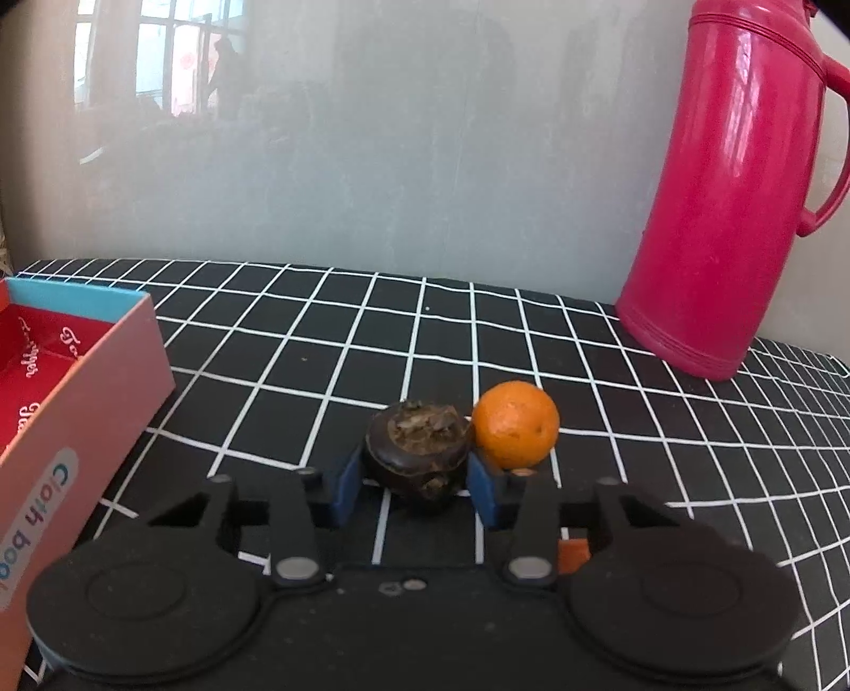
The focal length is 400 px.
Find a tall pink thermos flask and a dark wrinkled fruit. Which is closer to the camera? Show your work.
Tall pink thermos flask: pixel (730, 209), depth ≈ 19.3 cm
Dark wrinkled fruit: pixel (417, 445), depth ≈ 14.9 cm
Comparison: 14.9 < 19.3
Closer: dark wrinkled fruit
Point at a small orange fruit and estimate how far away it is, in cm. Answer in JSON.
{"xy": [515, 418], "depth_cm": 15.5}
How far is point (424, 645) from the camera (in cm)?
4.2
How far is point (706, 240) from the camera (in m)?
0.214
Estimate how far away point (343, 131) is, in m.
0.280
